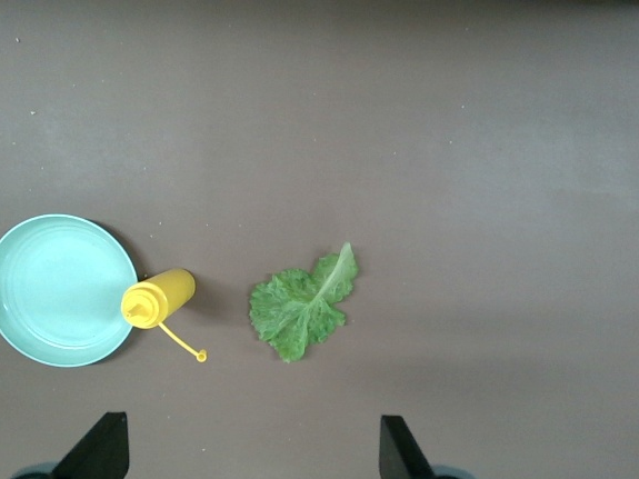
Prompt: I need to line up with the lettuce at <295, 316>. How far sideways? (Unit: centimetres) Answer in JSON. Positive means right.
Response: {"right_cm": 2.6}

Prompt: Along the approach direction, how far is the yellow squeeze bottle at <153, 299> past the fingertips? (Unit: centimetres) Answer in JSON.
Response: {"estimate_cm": 26.0}

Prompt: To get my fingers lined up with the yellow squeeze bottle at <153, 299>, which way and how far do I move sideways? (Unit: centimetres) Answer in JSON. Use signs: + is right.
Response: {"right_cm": -11.7}

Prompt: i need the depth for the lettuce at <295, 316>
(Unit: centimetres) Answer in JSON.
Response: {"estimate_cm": 55.9}

